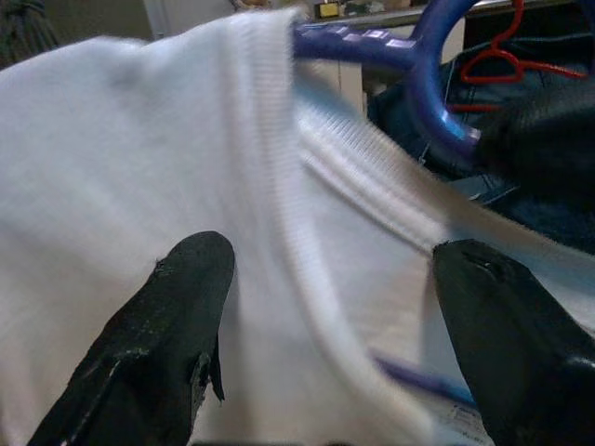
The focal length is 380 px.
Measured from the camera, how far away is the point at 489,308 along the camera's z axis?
72 mm

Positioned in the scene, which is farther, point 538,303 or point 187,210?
point 187,210

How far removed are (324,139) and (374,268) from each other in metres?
0.040

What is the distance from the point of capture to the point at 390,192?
107mm

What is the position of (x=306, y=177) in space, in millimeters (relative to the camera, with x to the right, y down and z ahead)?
(2, -12, 103)

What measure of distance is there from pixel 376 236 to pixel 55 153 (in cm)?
9.9

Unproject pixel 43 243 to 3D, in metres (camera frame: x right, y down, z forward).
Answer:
(-0.082, 0.007, 0.120)

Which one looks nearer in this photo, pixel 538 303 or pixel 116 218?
pixel 538 303

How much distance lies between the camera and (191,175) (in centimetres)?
10.7

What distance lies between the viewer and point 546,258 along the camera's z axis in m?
0.104

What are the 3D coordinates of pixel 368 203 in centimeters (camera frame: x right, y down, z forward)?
(1.9, -0.6, 10.6)

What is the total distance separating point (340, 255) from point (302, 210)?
18 mm

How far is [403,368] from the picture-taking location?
0.358ft

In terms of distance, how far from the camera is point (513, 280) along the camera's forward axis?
74 millimetres

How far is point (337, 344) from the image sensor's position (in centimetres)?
11.0

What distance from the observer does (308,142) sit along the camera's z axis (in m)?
0.101

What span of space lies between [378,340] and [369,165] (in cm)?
5.1

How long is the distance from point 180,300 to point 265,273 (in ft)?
0.133

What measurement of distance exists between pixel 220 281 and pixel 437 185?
0.213ft

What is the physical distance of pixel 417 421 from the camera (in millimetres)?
106
